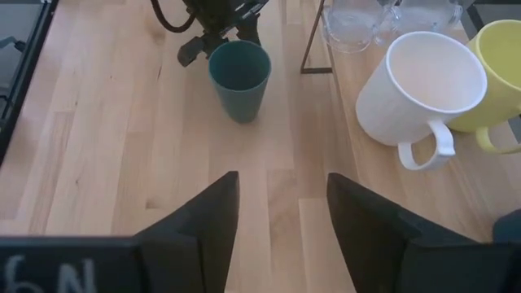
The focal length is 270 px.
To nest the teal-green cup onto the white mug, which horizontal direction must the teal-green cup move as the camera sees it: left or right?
Right
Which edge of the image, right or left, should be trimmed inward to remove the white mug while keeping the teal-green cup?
Right
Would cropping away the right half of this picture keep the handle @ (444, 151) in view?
No
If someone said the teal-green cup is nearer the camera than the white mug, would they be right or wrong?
Wrong
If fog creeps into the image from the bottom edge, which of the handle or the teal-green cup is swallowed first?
The handle
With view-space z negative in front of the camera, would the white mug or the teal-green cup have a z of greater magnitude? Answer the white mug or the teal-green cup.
The teal-green cup
